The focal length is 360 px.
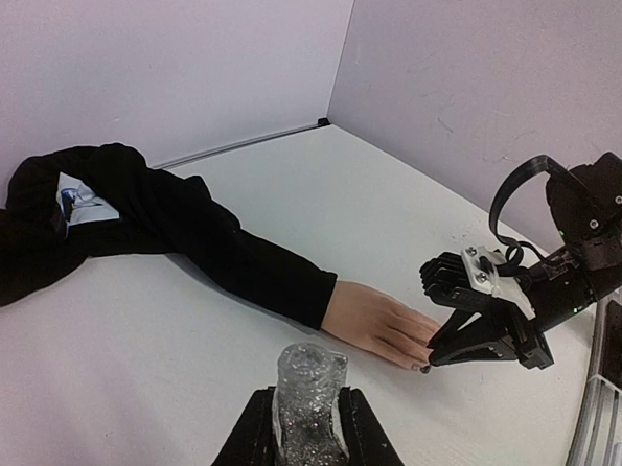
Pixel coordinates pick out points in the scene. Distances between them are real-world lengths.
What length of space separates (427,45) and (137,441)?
2.614ft

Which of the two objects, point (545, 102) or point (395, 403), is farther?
point (545, 102)

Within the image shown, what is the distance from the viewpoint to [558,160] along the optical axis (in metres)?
0.553

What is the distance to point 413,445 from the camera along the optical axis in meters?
0.284

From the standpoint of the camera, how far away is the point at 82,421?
0.779 feet

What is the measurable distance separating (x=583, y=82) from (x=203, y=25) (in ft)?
2.209

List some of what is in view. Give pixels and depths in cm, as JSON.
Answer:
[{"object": "upright bottle", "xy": [309, 369], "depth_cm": 8.1}]

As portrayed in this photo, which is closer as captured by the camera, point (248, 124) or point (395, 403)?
point (395, 403)

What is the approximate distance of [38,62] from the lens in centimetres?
34.1

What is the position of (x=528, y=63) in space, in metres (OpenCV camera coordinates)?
(0.405, -0.312, 0.523)

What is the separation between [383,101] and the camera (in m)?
0.771

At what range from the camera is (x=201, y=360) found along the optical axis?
1.046 ft

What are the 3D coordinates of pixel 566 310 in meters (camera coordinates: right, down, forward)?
(0.203, 0.064, 0.230)

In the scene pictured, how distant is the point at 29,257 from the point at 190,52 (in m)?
0.402

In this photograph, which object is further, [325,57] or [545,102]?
[325,57]

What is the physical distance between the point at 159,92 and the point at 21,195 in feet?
0.915

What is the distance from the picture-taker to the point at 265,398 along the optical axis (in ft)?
0.283

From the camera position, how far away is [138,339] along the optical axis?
31.9cm
